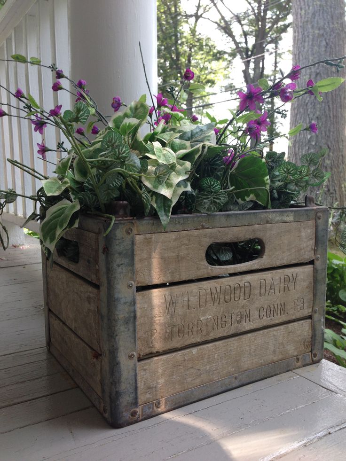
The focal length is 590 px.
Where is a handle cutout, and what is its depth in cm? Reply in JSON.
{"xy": [234, 252], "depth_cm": 97.1}
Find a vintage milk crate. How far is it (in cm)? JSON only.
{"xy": [184, 308], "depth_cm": 86.0}
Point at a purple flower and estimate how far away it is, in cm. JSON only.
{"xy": [250, 97], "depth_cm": 91.9}
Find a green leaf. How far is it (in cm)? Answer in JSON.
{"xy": [58, 222], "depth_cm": 81.3}
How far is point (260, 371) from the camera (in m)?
0.948
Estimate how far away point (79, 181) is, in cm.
82.6
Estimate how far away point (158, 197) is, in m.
0.804
